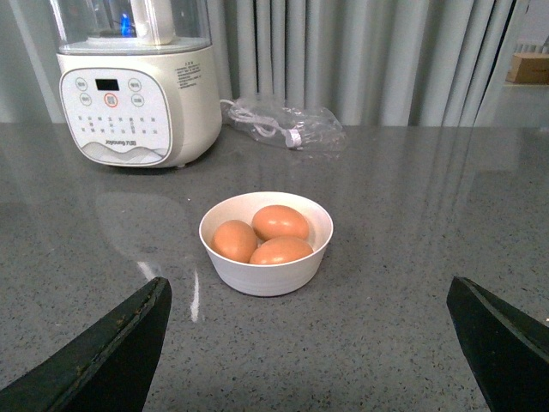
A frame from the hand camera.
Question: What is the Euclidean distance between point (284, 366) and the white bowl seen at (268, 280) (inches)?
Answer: 2.6 inches.

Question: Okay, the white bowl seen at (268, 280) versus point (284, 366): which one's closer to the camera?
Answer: Point (284, 366).

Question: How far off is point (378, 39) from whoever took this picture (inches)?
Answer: 26.0 inches.

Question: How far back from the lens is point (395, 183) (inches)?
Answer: 19.0 inches.

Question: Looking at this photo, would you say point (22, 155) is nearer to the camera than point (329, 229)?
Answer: No.

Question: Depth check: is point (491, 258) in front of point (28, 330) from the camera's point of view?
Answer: No.

